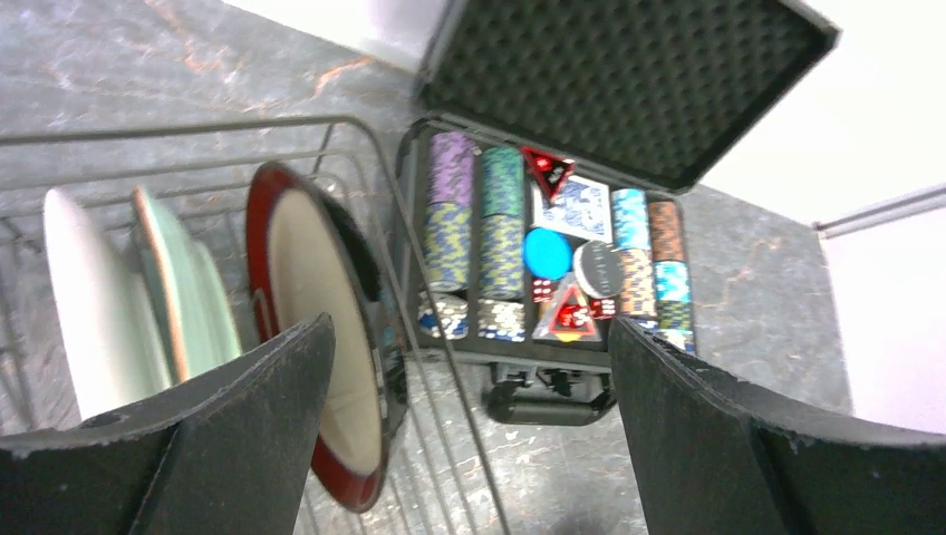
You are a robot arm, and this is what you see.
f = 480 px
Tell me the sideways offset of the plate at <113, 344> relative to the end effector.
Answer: 5.1 inches to the left.
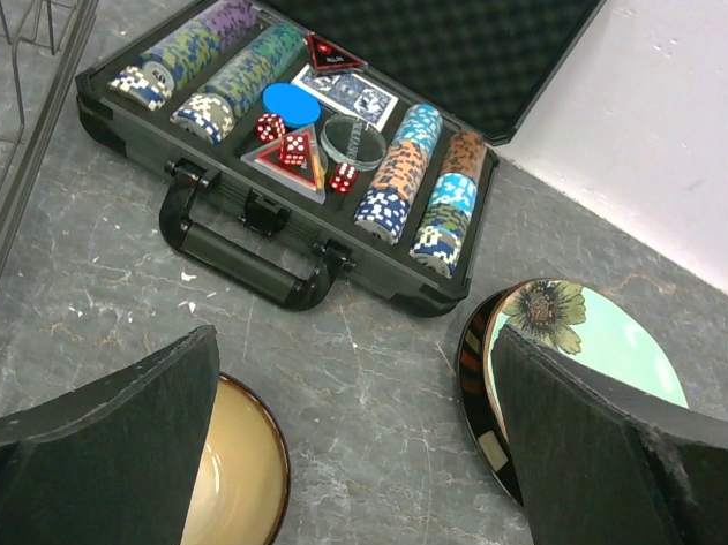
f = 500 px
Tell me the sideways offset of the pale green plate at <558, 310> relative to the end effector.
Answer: 7.0 inches to the right.
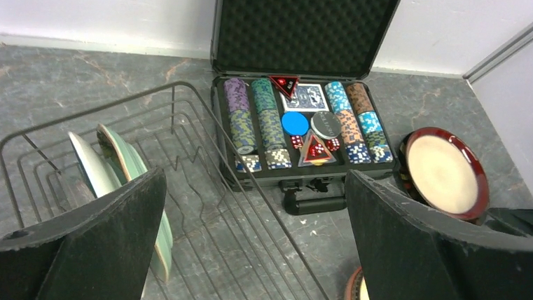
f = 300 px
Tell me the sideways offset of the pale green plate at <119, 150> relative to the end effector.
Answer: 5.4 inches to the left.
